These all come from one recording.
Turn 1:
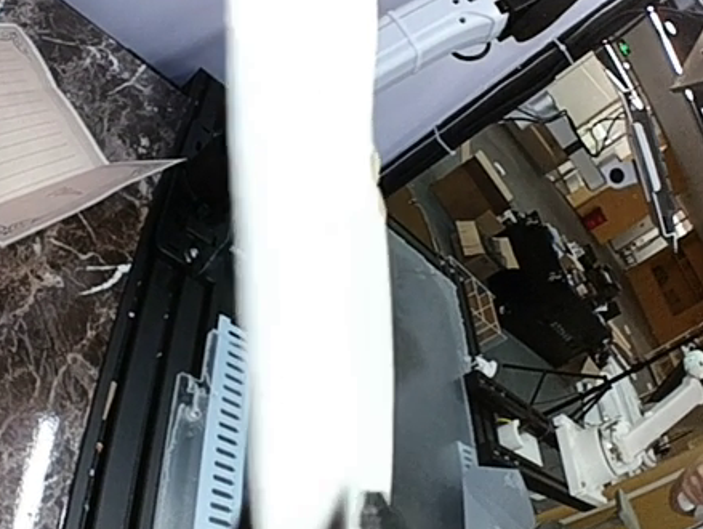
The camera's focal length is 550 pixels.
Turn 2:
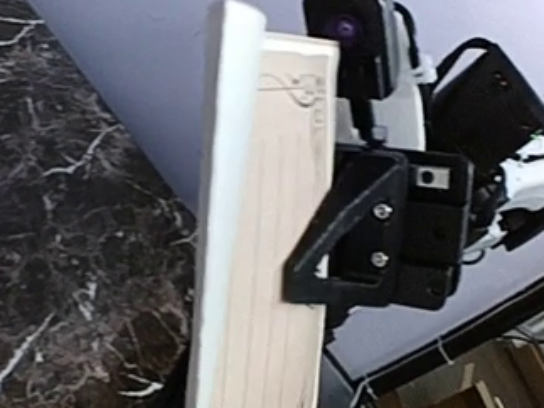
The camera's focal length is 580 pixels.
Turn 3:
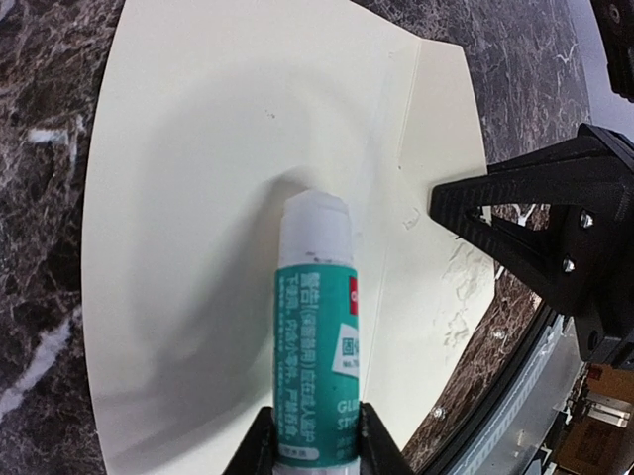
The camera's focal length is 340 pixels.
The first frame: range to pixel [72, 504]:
27.3 cm
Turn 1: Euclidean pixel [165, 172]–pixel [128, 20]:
23.1 cm
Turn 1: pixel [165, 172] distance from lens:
49.0 cm
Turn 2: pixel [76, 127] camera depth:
61.9 cm
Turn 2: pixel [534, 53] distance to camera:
66.7 cm
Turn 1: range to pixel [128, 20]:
56.5 cm
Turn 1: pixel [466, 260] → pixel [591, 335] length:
113.2 cm
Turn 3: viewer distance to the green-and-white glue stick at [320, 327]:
8.0 cm
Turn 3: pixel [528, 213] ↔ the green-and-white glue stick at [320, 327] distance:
23.1 cm
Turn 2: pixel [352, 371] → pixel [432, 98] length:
62.6 cm
